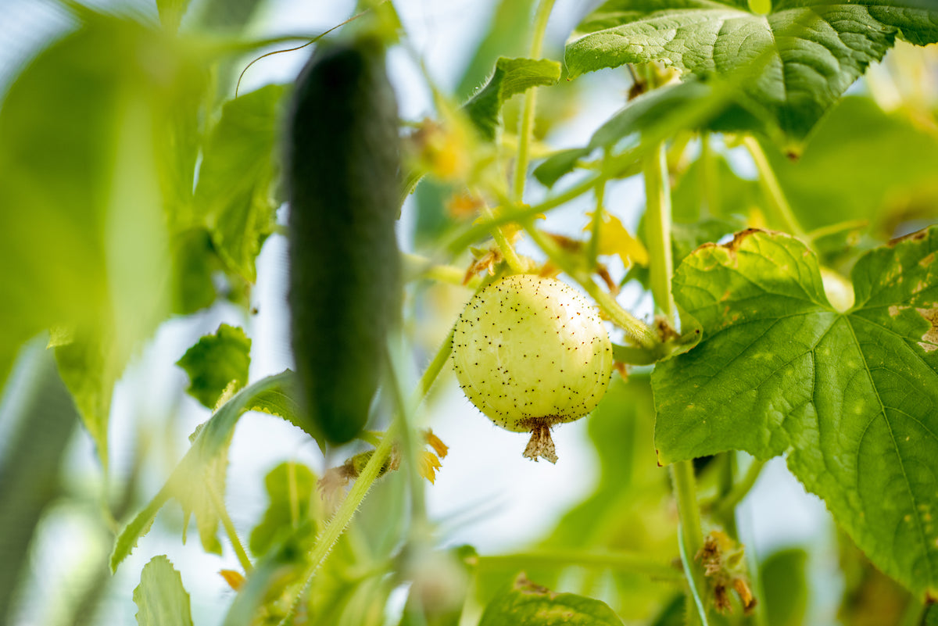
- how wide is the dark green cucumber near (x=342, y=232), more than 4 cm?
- no
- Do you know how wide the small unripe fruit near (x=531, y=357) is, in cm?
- 6.5 cm, roughly.
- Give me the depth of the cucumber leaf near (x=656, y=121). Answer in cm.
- It's 43.3 cm away.
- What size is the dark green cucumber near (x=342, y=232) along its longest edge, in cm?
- It comes to about 11.4 cm.
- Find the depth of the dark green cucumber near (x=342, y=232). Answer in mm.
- That's 347 mm.
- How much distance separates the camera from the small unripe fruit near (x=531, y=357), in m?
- It's roughly 0.511 m from the lens.
